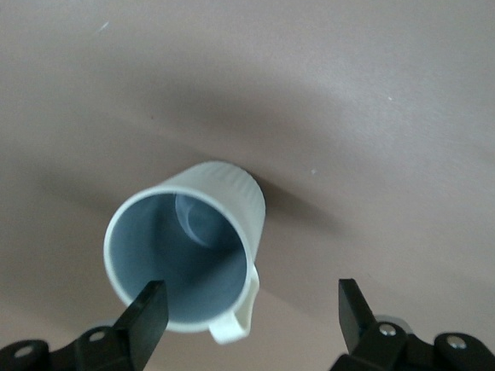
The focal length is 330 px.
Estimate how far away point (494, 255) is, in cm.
26.0
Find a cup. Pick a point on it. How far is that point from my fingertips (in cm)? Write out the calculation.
Where the fingertips would meet: at (253, 287), depth: about 16.4 cm
Cup: at (189, 232), depth: about 27.4 cm
Forward = object depth - fingertip depth = 27.4 - 16.4 = 11.0 cm
Right of the fingertips: about -6.1 cm
Down from the fingertips: about -0.6 cm
Distance = sqrt(forward^2 + right^2 + down^2) = sqrt(11.0^2 + (-6.1)^2 + (-0.6)^2) = 12.6 cm
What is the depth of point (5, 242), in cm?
29.7
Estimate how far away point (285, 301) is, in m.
0.284
